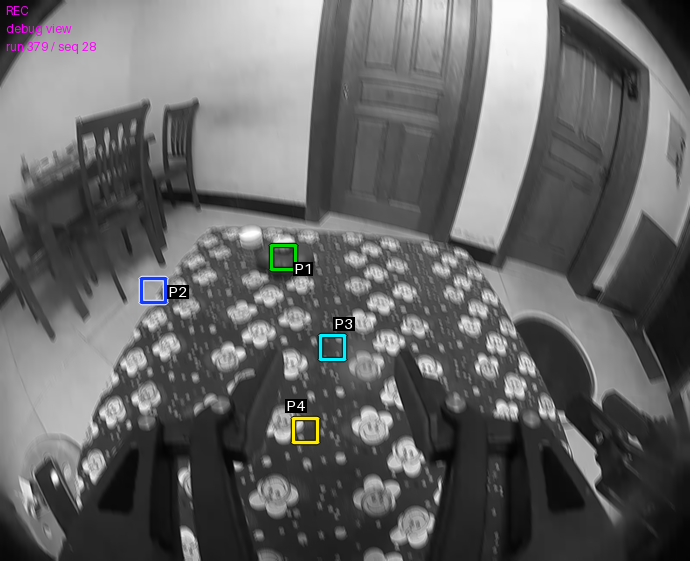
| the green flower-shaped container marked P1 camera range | 41 centimeters |
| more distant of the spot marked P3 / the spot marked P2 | the spot marked P2 |
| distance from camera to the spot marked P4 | 22 centimeters |
